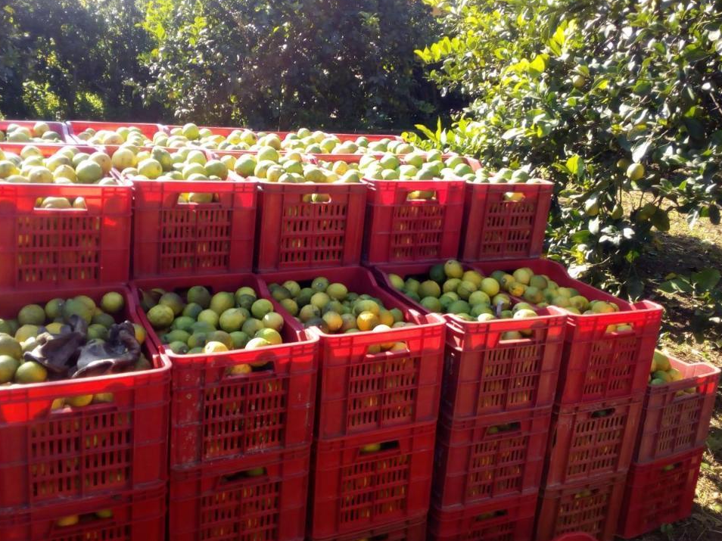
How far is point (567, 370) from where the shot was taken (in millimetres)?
3170

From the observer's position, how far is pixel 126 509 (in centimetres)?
247

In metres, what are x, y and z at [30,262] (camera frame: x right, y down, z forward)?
(-1.37, -0.03, 2.87)

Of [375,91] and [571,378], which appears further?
[375,91]

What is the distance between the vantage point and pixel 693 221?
12.2ft

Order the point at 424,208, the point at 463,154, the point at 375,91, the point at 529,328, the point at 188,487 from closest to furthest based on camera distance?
the point at 188,487 → the point at 529,328 → the point at 424,208 → the point at 463,154 → the point at 375,91

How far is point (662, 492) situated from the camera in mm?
3666

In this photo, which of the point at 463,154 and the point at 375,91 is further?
the point at 375,91

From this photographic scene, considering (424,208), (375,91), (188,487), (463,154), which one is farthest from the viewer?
(375,91)

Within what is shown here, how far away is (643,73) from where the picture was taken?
4.04 metres

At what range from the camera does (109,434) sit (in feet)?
7.82

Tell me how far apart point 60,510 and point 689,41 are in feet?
13.3

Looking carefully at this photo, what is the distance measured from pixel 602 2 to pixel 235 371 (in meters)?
3.81

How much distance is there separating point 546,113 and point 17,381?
363cm

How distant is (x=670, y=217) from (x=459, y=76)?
5.43 metres

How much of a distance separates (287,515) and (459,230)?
1.84 meters

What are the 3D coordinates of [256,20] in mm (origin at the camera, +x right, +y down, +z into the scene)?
(-1474, -3514, 9666)

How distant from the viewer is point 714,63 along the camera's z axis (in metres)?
4.03

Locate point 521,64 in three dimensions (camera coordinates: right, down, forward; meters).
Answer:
(1.13, -1.45, 4.85)

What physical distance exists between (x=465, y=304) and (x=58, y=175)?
203 centimetres

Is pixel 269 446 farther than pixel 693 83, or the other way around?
pixel 693 83

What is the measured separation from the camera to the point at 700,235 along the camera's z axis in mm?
9325

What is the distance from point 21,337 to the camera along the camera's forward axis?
2682mm
